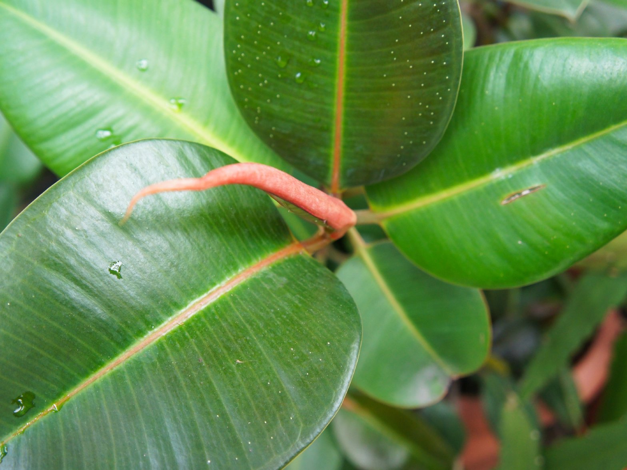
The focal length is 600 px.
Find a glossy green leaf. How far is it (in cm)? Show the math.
Position in the image: (412, 327)
Opposite edges: (355, 239), (448, 388)
Apparent span = √((448 − 355)² + (388 − 239)²) = 176 px
Real span ≈ 8.9 cm
Distance from the camera = focal length × real span ÷ apparent span = 600 × 8.9 ÷ 176 = 30.3 cm
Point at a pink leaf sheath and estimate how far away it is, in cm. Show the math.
Position in the image: (263, 184)
Opposite edges: (139, 191), (352, 210)
Apparent span = √((352 − 139)² + (210 − 191)²) = 214 px
Real span ≈ 6.8 cm
Distance from the camera = focal length × real span ÷ apparent span = 600 × 6.8 ÷ 214 = 19.1 cm
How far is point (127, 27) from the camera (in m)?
0.238
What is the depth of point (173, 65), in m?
0.244
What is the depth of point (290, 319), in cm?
20.9
